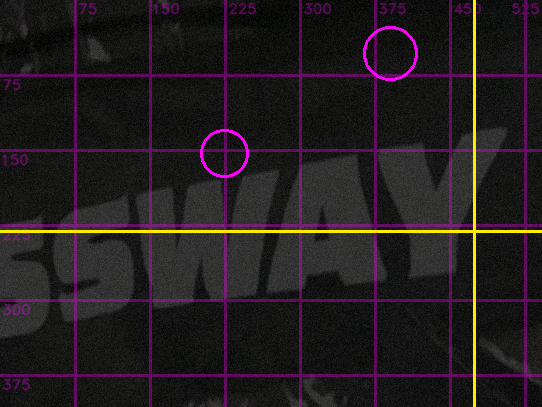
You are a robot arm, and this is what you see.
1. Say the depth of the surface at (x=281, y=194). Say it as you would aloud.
thirty-four centimetres
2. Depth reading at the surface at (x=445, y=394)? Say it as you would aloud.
twelve centimetres
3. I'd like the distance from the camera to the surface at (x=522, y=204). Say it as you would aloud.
thirty centimetres
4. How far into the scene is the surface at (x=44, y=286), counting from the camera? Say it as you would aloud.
thirty-eight centimetres
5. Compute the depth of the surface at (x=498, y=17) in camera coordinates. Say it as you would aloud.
thirty centimetres
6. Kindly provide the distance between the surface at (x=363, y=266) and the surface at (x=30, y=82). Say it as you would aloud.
seventeen centimetres
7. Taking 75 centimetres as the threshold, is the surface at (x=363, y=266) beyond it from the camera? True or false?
false
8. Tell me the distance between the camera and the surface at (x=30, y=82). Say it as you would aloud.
thirty-seven centimetres
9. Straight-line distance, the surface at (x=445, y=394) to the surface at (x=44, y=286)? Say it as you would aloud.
twenty-nine centimetres
